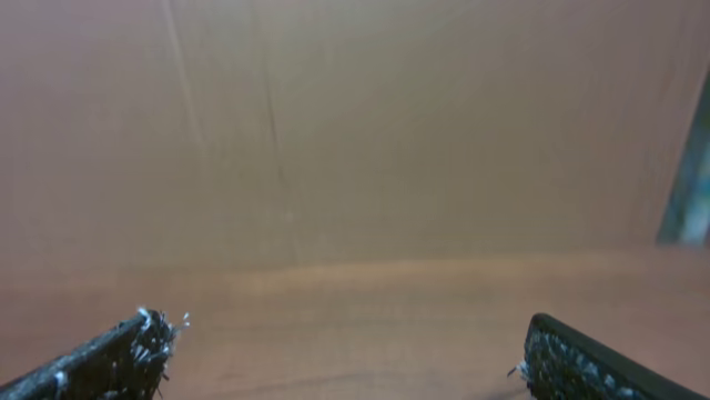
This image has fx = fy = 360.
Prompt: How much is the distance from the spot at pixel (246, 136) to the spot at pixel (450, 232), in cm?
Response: I'd say 40.7 centimeters.

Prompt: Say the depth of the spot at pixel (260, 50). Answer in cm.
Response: It's 56.1 centimeters away.

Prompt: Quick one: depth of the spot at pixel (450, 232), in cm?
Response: Close to 67.0 centimeters.

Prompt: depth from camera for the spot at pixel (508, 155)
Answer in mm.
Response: The spot at pixel (508, 155) sits about 603 millimeters away.

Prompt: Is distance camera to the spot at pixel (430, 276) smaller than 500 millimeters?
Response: no

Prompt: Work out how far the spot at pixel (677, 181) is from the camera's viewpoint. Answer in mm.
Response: About 607 millimeters from the camera.

